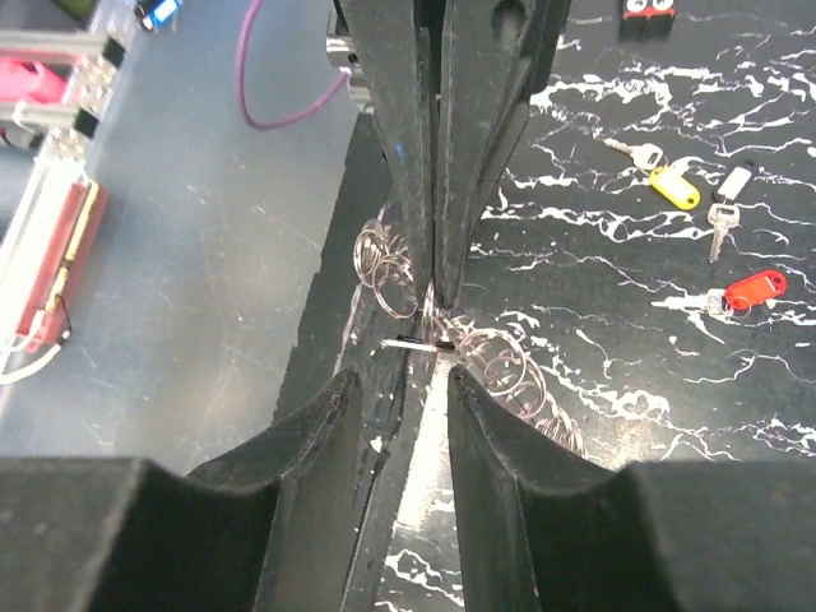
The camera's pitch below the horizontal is 70°.
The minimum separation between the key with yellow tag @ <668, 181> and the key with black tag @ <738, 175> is 0.010 m.
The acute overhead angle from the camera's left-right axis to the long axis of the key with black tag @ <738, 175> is 49°.
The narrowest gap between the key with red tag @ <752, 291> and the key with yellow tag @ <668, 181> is 0.076 m.
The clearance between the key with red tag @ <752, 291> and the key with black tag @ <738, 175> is 0.067 m.
